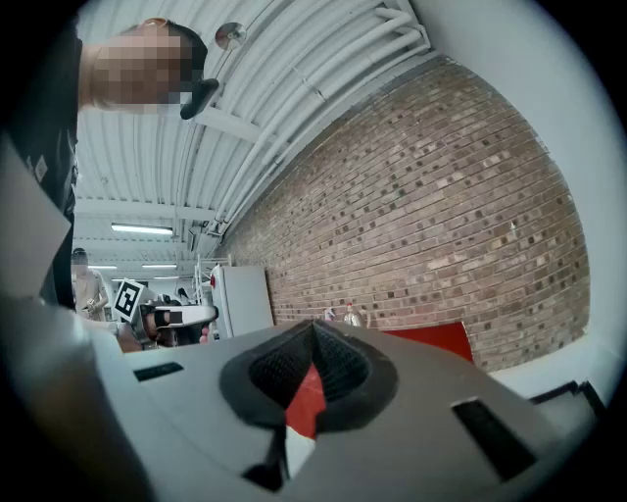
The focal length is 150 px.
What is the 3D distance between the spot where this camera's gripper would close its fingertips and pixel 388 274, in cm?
90.8

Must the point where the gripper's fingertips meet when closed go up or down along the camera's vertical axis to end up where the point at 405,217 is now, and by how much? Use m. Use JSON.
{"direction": "up", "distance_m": 0.249}

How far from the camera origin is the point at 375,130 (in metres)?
0.889

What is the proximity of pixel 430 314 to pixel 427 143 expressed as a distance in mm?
1029

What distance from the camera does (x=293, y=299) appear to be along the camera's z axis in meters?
1.483

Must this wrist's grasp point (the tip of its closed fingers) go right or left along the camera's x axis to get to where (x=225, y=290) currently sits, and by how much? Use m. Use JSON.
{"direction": "left", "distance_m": 0.873}

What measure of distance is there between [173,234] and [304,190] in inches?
118.59

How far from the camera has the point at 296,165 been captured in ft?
4.924

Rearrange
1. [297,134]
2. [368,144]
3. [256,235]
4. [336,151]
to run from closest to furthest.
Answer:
[368,144] < [336,151] < [297,134] < [256,235]

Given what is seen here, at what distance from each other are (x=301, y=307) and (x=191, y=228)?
10.227ft

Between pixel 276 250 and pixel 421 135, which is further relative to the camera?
pixel 276 250

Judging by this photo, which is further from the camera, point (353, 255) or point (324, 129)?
point (324, 129)

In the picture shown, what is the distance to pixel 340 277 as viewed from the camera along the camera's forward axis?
1.110 metres

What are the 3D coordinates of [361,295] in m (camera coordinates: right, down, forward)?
(0.353, 0.322, 0.983)

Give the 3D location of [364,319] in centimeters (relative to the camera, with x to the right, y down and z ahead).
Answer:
(37.7, 49.1, 95.7)

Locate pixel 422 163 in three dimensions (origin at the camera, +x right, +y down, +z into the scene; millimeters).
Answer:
(676, -525, 700)

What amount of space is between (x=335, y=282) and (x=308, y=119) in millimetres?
1550

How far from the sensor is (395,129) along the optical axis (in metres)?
0.790

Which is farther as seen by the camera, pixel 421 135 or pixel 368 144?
pixel 368 144

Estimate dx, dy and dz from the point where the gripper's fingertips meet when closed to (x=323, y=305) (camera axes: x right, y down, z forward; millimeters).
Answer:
(111, 422, 1105)

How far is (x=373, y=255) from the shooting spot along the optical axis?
934 mm

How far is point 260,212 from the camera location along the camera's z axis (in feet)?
6.611

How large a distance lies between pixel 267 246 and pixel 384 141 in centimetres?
162.3

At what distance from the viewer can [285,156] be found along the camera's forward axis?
1527 mm

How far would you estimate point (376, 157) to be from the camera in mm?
902

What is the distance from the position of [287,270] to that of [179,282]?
14.161ft

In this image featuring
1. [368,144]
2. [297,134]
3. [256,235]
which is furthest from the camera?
[256,235]
